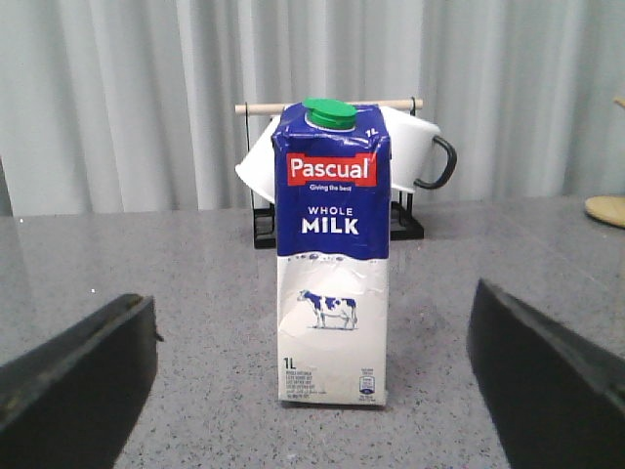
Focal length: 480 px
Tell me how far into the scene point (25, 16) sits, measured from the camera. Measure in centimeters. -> 67.9 cm.
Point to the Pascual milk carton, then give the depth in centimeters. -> (331, 256), 30.3 cm
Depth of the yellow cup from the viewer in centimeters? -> Yellow cup not found.
